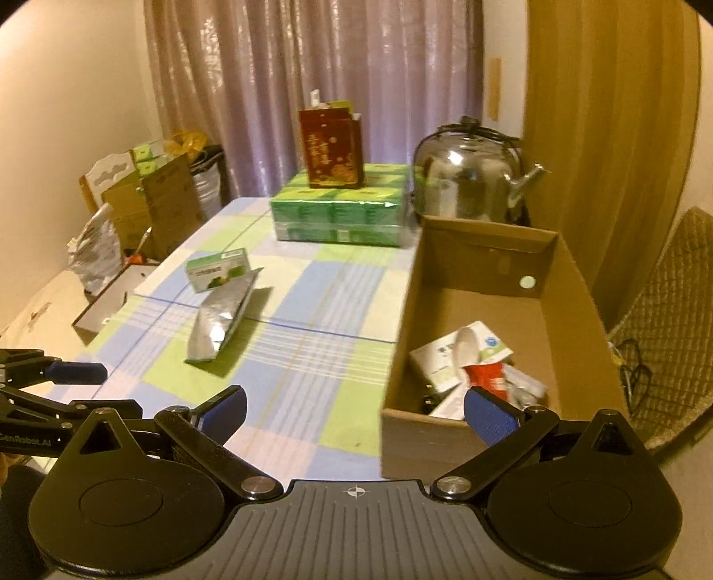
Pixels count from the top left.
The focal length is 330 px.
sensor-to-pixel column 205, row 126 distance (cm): 152
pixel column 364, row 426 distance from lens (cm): 35
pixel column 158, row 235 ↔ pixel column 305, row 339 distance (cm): 106
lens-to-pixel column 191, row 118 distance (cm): 151
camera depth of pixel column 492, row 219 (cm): 60
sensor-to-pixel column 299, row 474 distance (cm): 31
